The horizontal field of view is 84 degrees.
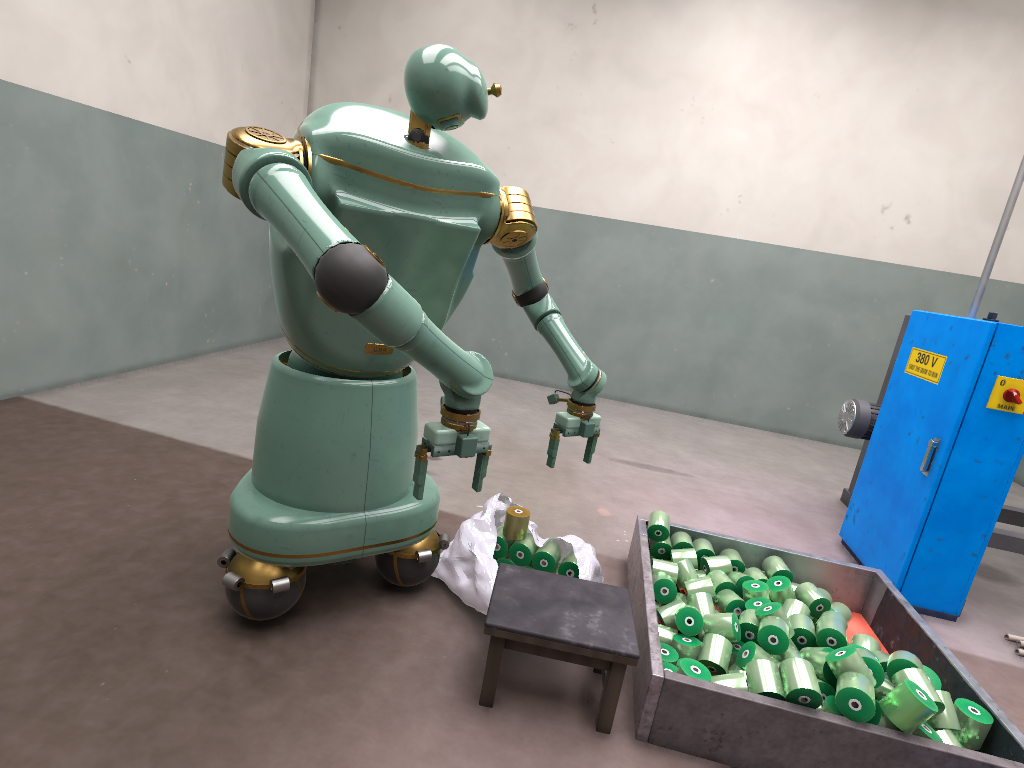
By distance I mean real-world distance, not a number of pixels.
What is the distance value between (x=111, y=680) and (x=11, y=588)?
1.271ft

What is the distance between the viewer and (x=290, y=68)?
338.1 centimetres

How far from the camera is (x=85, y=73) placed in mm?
2166

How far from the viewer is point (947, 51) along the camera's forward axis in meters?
2.990

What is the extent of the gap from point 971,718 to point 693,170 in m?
2.924

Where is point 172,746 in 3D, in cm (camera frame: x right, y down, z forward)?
(-53.7, 57.4, 90.5)

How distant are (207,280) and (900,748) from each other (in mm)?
3294

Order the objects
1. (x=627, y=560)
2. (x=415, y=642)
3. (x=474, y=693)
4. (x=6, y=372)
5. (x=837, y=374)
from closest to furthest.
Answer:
(x=474, y=693)
(x=415, y=642)
(x=627, y=560)
(x=6, y=372)
(x=837, y=374)

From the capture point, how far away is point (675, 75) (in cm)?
323.3

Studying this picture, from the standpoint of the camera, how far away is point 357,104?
3.327 feet

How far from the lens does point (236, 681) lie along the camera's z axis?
3.435 feet

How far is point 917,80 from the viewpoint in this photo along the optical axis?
3.039 meters

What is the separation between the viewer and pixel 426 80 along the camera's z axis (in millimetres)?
894

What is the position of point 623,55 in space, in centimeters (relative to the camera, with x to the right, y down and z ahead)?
(63.5, -187.2, 325.8)

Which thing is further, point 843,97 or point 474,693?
point 843,97

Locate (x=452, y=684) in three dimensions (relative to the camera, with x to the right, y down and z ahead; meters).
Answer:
(-0.117, 0.591, 1.125)

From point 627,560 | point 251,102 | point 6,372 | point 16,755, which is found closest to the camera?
point 16,755

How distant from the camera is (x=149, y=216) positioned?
2.586 metres

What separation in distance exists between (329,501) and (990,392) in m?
1.706

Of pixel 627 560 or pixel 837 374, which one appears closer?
pixel 627 560

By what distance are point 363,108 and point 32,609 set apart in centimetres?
116.8

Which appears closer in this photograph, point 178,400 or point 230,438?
point 230,438

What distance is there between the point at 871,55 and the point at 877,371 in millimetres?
1724
